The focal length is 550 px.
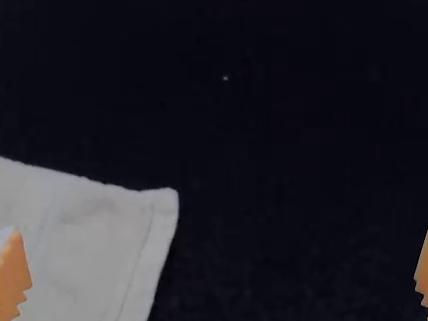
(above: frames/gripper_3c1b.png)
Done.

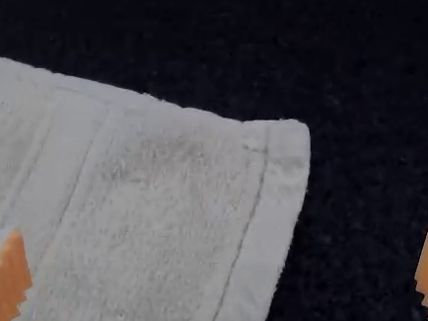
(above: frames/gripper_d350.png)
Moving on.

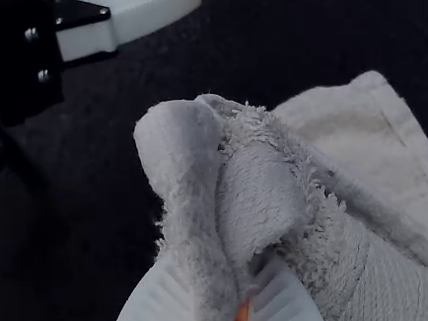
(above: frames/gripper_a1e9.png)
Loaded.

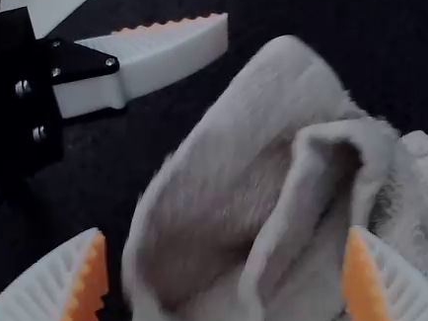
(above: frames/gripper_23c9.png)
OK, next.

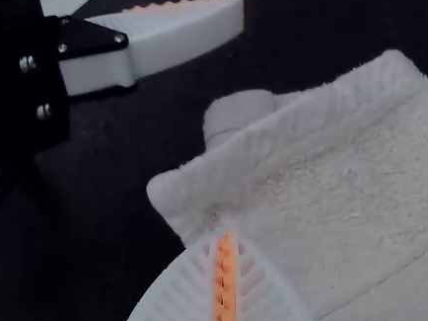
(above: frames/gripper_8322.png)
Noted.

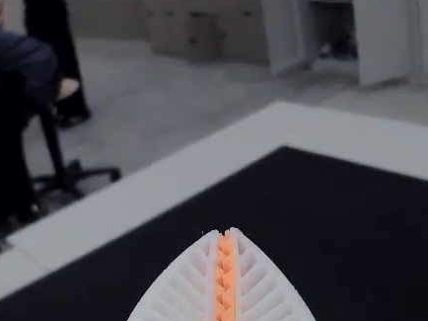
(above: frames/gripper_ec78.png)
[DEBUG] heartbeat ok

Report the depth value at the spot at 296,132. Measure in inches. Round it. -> Roughly 46 in from the viewpoint.
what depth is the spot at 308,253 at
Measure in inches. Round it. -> Estimated at 29 in.
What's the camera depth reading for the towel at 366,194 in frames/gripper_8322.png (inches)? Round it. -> Its depth is about 7 in.
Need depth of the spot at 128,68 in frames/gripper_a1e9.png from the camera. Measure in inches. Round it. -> 13 in from the camera.
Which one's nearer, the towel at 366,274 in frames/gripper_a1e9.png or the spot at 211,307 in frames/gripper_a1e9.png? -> Pretty sure it's the spot at 211,307 in frames/gripper_a1e9.png.
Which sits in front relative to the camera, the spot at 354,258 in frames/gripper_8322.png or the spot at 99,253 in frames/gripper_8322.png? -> The spot at 354,258 in frames/gripper_8322.png is closest.
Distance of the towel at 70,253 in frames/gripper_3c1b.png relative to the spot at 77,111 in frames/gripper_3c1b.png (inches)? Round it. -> I get 4 in.
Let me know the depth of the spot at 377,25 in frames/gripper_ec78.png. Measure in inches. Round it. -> Maybe 136 in.
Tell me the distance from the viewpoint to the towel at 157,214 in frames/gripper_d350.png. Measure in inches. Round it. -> Roughly 6 in.
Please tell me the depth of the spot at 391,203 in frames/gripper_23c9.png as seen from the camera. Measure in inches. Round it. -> It's about 7 in away.
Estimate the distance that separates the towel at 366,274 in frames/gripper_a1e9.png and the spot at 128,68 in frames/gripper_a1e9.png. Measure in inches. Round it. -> approx 9 in
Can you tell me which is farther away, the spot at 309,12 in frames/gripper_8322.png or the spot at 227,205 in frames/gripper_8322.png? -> The spot at 309,12 in frames/gripper_8322.png, by depth.
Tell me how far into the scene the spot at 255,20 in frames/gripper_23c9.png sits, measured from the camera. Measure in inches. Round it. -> That's 11 in.
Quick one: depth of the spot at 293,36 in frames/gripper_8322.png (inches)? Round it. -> 10 in from the camera.
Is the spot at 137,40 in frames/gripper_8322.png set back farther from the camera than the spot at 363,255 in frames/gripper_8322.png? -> nope
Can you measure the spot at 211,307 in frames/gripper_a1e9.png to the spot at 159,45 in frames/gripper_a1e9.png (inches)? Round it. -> I get 9 in.
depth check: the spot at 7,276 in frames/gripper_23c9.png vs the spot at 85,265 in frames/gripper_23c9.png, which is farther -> The spot at 7,276 in frames/gripper_23c9.png is further.
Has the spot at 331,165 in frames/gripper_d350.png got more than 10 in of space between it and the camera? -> nope
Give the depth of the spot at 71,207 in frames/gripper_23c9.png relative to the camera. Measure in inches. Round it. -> About 12 in from the camera.
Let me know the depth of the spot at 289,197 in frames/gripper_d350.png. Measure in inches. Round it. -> Depth: 6 in.
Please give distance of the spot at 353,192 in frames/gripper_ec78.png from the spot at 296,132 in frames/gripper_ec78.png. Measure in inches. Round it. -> I'd say 12 in.
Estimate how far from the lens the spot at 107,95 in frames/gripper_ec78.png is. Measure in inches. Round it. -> About 179 in.
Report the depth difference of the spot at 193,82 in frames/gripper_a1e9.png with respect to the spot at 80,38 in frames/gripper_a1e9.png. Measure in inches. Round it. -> Around 4 in deeper.
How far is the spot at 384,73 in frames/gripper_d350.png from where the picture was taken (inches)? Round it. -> Approximately 7 in.
